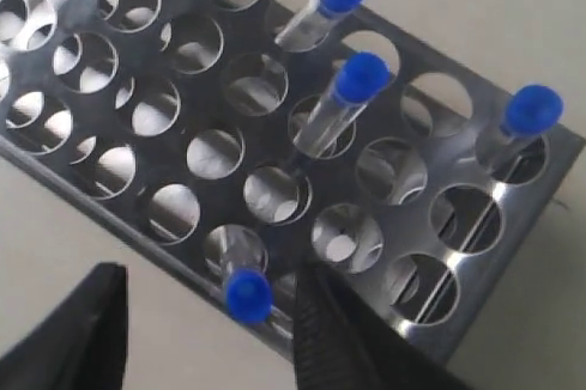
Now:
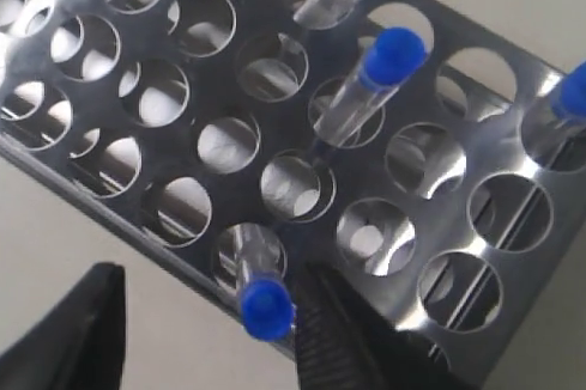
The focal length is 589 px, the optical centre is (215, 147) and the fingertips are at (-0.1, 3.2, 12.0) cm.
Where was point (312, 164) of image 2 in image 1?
[291, 175]
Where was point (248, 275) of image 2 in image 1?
[232, 269]
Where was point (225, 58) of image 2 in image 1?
[213, 75]
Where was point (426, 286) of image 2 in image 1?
[397, 289]
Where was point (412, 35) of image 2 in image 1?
[377, 59]
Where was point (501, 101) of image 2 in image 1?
[459, 119]
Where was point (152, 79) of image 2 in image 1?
[144, 94]
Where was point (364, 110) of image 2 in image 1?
[337, 125]
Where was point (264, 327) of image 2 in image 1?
[246, 312]
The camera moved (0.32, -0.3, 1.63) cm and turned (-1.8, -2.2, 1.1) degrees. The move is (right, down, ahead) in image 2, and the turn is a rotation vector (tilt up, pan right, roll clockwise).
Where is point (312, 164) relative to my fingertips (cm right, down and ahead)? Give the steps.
In image 1: (291, 175)
Lens distortion: small
Corrected for the turn = (291, 175) rotated by (1.8, 2.2, -1.1) degrees = (314, 155)
Shift in y = 155 - 164 = -9 px, too small to triangulate
Depth by eye ≈ 17.4 cm
Right of the camera = (x - centre x) × depth / focal length = (312 - 215) × 17.4 / 589 = 2.9 cm
Down from the camera = (y - centre y) × depth / focal length = (164 - 147) × 17.4 / 589 = 0.5 cm
Offset = (right, down, depth) - fingertips = (2.9, 0.5, 17.4) - (-0.1, 3.2, 12.0) = (3.0, -2.7, 5.4) cm
If I closed now, would that point be between the fingertips? no
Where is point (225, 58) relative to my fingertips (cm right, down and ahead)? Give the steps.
In image 1: (213, 75)
Lens distortion: small
Corrected for the turn = (213, 75) rotated by (1.8, 2.2, -1.1) degrees = (234, 56)
Shift in x = 234 - 225 = 9 px, too small to triangulate
Depth by eye ≈ 17.9 cm
Right of the camera = (x - centre x) × depth / focal length = (225 - 215) × 17.9 / 589 = 0.3 cm
Down from the camera = (y - centre y) × depth / focal length = (58 - 147) × 17.9 / 589 = -2.7 cm
Offset = (right, down, depth) - fingertips = (0.3, -2.7, 17.9) - (-0.1, 3.2, 12.0) = (0.4, -5.9, 5.9) cm
If I closed now, would that point be between the fingertips? no
